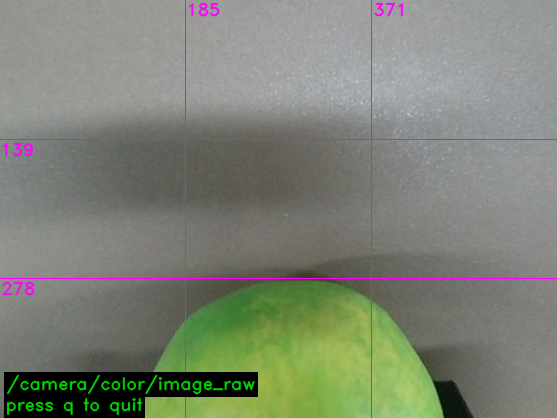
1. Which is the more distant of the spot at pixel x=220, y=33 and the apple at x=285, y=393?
Of the spot at pixel x=220, y=33 and the apple at x=285, y=393, the one with the larger depth is the spot at pixel x=220, y=33.
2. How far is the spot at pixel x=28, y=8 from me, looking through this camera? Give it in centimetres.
The camera sees the spot at pixel x=28, y=8 at a depth of 16.4cm.
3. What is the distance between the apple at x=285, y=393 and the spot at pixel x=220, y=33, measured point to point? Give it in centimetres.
The spot at pixel x=220, y=33 lies at a distance from the apple at x=285, y=393 of about 11.0cm.
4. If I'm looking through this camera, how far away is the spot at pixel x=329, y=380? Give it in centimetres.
Relative to the camera, the spot at pixel x=329, y=380 sits at a depth of 10.8cm.
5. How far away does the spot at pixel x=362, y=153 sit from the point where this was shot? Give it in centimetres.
The distance between the lens and the spot at pixel x=362, y=153 is 16.3cm.
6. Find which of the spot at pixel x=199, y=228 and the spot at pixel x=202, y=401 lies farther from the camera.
Of the spot at pixel x=199, y=228 and the spot at pixel x=202, y=401, the more remote from the camera is the spot at pixel x=199, y=228.
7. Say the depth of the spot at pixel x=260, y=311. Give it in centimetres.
Judging by eye, the spot at pixel x=260, y=311 is 12.2cm from the camera.
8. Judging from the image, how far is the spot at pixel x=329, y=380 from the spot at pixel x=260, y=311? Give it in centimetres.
In the real scene, the spot at pixel x=329, y=380 and the spot at pixel x=260, y=311 are separated by 2.4cm, point to point.
